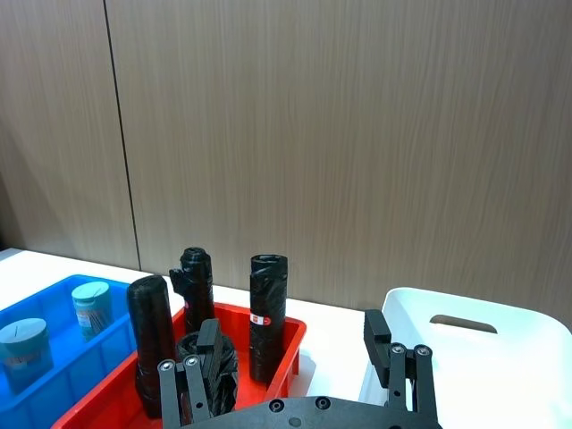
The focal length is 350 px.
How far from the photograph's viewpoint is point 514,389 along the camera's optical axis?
0.431 meters

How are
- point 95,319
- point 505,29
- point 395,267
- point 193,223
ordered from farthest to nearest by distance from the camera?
point 193,223 → point 395,267 → point 95,319 → point 505,29

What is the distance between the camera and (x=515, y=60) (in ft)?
1.460

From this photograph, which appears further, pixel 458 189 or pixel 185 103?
pixel 185 103

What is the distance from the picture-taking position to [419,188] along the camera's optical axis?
529mm

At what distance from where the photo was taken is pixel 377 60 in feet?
1.623

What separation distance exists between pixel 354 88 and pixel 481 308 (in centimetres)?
34.4

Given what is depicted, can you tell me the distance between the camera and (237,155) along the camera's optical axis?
604 mm

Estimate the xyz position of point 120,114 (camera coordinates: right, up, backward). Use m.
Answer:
(-0.303, 0.185, -0.645)

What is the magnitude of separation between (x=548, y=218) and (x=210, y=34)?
1.874 ft

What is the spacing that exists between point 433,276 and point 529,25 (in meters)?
0.364

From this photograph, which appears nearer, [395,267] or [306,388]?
[306,388]

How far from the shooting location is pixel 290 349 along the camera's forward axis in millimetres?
416

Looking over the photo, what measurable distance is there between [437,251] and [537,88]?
10.13 inches

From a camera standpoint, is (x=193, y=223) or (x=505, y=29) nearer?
(x=505, y=29)

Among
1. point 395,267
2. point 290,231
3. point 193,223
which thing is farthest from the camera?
point 193,223

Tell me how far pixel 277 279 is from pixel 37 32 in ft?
2.093

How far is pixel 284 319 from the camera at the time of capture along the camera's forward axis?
1.469ft

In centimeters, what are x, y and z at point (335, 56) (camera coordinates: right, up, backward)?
(7.5, 23.1, -51.0)

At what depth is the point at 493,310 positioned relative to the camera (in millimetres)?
431

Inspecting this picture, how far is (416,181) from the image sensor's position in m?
0.528

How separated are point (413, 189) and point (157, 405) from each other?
44.4 centimetres

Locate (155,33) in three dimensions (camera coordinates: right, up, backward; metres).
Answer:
(-0.215, 0.302, -0.581)
